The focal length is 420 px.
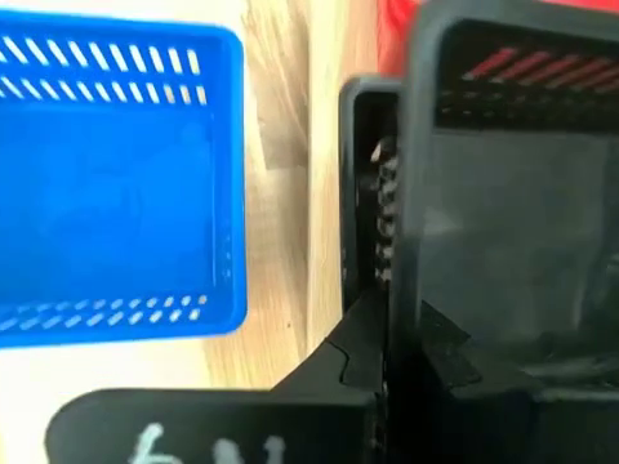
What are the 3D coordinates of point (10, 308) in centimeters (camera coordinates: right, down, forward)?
(-13.1, 3.4, 19.3)

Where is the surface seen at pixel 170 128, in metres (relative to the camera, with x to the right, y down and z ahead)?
(-0.067, -0.051, 0.210)

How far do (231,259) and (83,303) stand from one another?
0.088 metres

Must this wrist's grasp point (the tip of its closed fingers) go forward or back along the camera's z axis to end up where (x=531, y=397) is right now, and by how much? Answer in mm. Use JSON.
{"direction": "back", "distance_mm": 73}

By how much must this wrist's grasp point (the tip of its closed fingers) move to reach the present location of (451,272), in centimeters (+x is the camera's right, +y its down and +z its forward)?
(2.9, -0.5, 2.9)

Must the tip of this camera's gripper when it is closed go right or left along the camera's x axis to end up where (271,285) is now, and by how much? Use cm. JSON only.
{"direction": "left", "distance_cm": 3.7}

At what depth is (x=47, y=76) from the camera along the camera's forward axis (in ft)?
0.600

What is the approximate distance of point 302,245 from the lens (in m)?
0.215

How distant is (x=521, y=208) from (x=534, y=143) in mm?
22

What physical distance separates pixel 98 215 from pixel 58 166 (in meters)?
0.029

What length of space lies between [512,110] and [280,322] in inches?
5.60

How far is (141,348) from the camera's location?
0.201 meters

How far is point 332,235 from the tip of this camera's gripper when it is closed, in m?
0.065

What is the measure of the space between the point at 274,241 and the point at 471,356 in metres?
0.154

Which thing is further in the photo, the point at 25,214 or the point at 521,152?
the point at 25,214

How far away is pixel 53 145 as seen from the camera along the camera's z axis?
0.666 feet

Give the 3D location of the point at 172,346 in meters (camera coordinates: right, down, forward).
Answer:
(-0.065, 0.054, 0.203)

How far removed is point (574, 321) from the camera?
15.1cm

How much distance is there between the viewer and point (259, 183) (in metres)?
0.216

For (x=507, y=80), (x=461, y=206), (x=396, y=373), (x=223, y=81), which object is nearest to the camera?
(x=396, y=373)

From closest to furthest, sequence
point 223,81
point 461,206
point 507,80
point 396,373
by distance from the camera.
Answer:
point 396,373 → point 507,80 → point 461,206 → point 223,81

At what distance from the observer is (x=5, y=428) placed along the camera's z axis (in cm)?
19.1

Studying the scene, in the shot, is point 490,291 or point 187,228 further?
point 187,228

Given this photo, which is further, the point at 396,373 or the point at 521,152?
the point at 521,152

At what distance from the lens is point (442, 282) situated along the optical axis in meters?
0.137

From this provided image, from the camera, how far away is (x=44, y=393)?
194 millimetres

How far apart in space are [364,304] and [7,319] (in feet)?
0.507
